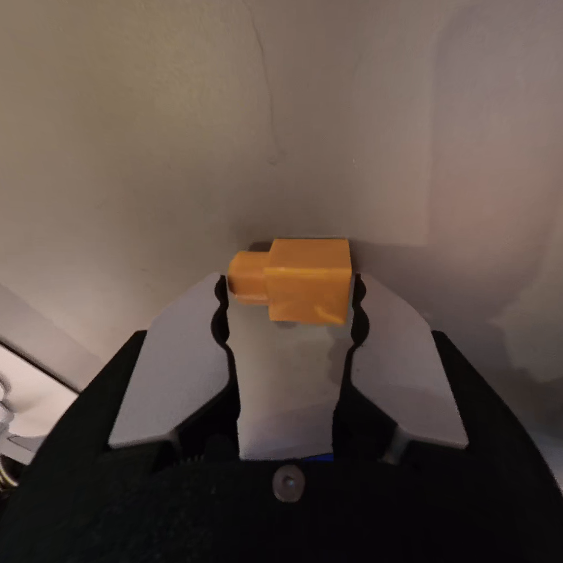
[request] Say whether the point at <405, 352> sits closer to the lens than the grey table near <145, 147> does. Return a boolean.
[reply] true
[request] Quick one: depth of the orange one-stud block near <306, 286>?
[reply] around 12.0cm
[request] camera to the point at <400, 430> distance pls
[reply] around 5.8cm
